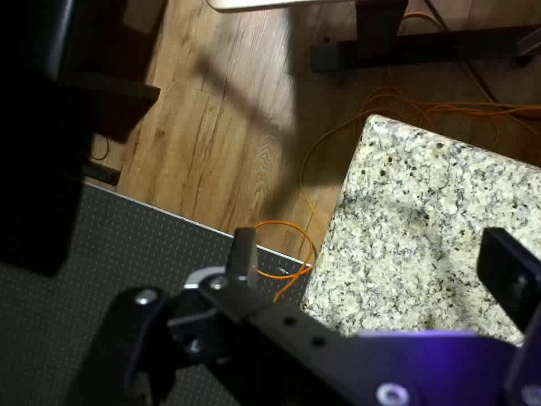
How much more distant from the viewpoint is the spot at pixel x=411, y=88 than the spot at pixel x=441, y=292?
77.8 cm
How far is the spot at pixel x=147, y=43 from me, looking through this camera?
141.1 cm
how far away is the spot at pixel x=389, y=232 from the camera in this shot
47.7 cm
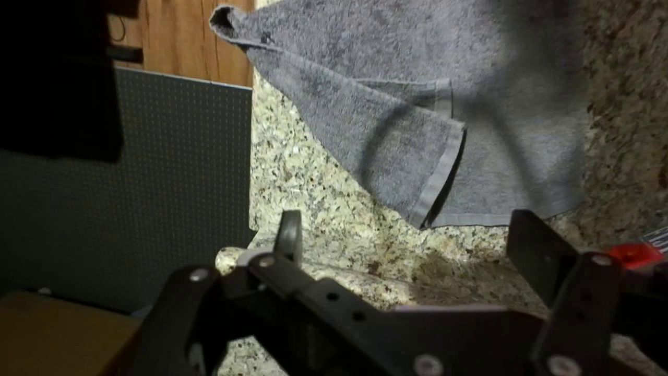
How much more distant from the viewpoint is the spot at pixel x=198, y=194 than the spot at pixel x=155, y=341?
154.8 cm
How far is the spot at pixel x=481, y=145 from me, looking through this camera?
47.0 cm
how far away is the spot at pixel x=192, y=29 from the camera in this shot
135.6 cm
